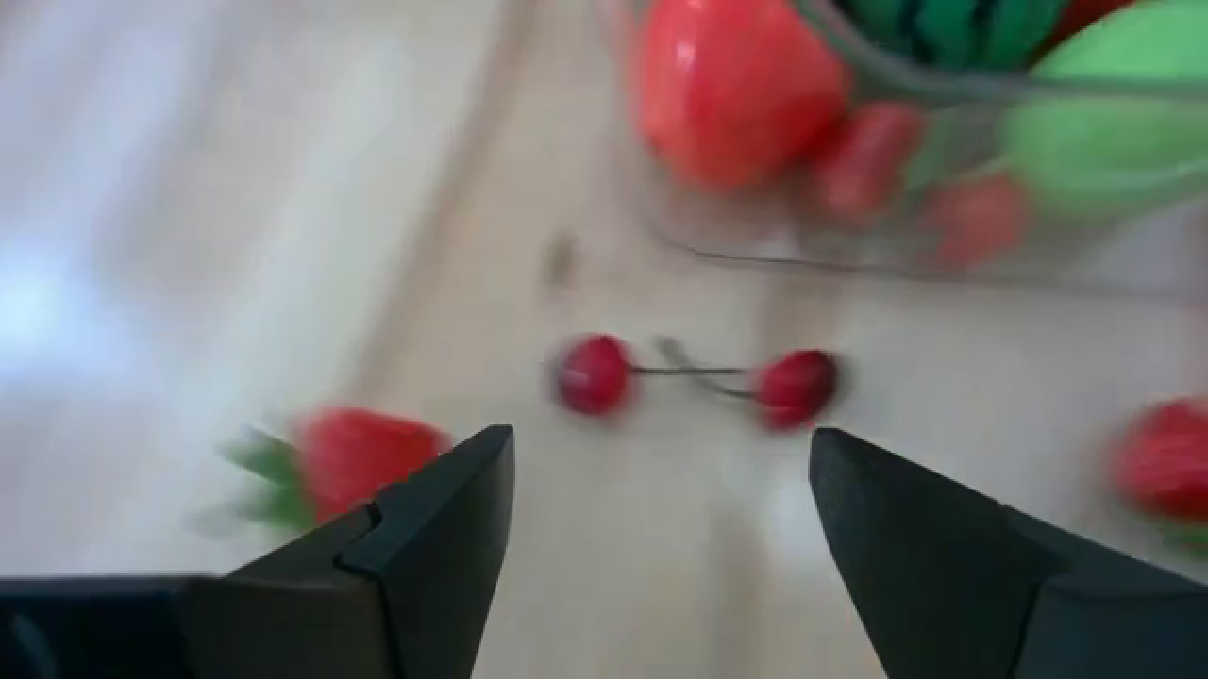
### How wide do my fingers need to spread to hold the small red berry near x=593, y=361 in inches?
approx. 0.7 in

